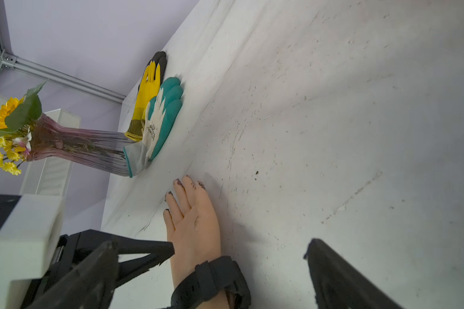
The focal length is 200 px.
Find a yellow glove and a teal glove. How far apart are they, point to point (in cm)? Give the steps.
Yellow glove: at (152, 78), depth ≈ 51.3 cm
Teal glove: at (164, 105), depth ≈ 40.0 cm
Offset in the image plane ≈ 9.9 cm
Depth offset = 51.3 - 40.0 = 11.3 cm
Straight-line distance = √(offset in the image plane² + depth offset²) = √(9.9² + 11.3²) = 15.0 cm
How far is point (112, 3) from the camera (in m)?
0.486
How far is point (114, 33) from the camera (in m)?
0.566
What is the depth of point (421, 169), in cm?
12.2
